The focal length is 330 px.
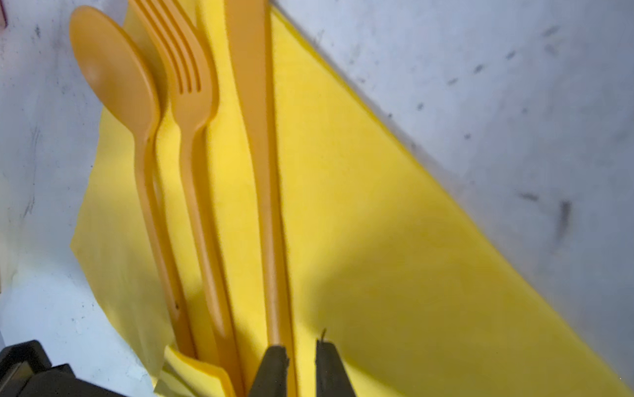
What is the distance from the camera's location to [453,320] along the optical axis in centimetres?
8.2

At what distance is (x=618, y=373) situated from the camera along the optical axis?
0.070 m

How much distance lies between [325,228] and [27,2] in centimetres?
20.1

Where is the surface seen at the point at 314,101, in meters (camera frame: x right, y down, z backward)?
(-0.001, -0.024, -0.084)

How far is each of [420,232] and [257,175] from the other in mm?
47

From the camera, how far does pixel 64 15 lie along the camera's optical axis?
0.144 meters

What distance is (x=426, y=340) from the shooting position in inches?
3.43

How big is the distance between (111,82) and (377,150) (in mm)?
97

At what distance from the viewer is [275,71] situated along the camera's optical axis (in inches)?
3.42

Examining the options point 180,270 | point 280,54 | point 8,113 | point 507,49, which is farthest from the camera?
point 8,113

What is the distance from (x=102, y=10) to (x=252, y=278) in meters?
0.119

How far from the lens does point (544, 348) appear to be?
0.074 metres

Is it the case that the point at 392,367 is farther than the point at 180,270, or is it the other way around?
the point at 180,270

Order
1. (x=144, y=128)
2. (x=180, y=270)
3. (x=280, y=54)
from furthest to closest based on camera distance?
1. (x=180, y=270)
2. (x=144, y=128)
3. (x=280, y=54)

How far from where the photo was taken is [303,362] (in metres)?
0.114

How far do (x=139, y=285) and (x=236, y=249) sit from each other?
0.279 ft

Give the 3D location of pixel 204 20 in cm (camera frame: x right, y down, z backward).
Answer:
(-3.4, -5.0, -9.4)

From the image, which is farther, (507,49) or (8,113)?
(8,113)

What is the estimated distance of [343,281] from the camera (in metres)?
0.096

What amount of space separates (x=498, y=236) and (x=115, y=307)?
7.98 inches

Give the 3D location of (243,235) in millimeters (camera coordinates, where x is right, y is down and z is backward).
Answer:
(-25, 11, -113)

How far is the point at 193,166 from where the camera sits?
4.31 inches

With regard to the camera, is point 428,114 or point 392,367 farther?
point 392,367
